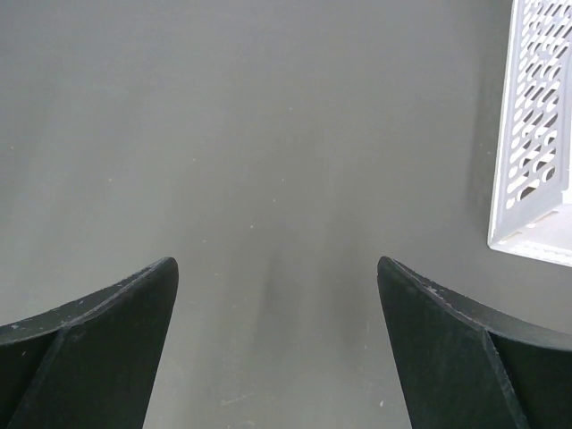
For the fingertips to be even with the basket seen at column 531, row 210, the arm must advance 0.054 m.
For the fingers to line up with the basket, the hand should shift 0.149 m to the right.
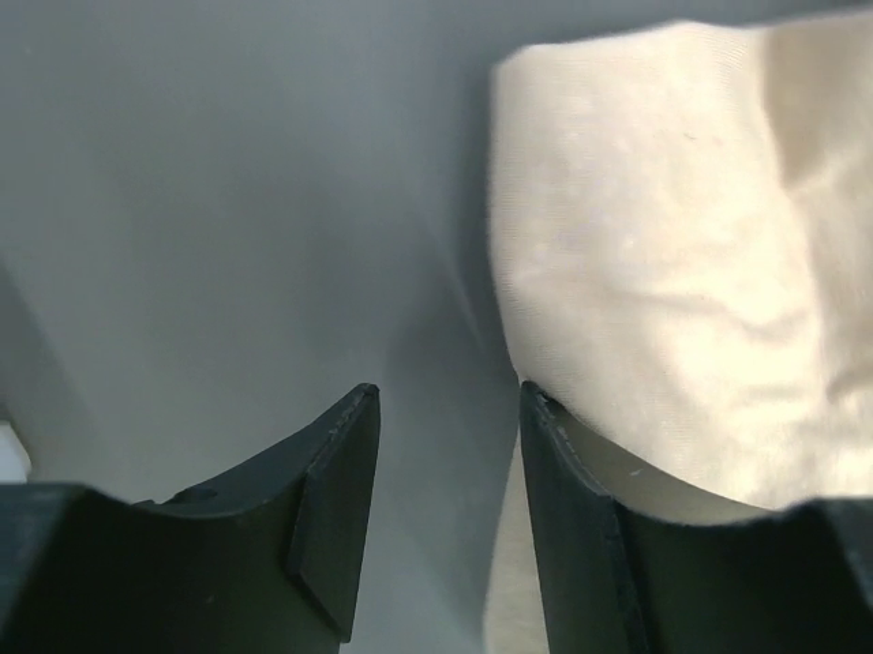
For the fingertips to be even with the tan cloth seen at column 684, row 164, the arm must advance 0.036 m.
For the fingers to line up with the tan cloth seen at column 684, row 164, the hand should shift 0.059 m to the right.
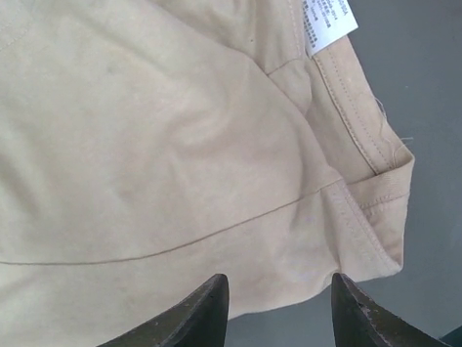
For the fingertips to be even with the tan cloth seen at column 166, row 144, the arm must advance 0.097 m.
For the fingers to line up with the tan cloth, the hand should shift 0.066 m to the left.
